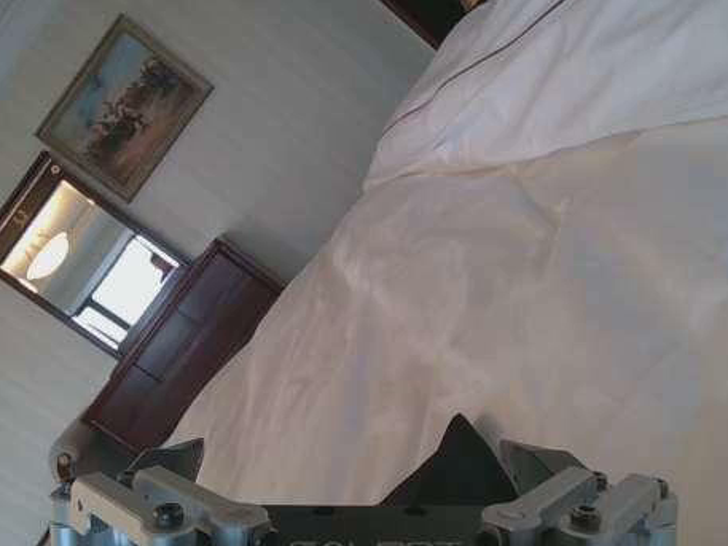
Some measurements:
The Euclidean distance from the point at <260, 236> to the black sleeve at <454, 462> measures 3.2 metres.
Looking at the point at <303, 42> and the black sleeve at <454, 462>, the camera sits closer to the black sleeve at <454, 462>.
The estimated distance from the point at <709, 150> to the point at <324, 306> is 0.7 metres.
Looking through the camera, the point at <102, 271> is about 3.3 metres away.
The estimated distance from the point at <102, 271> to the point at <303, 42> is 1.7 metres.
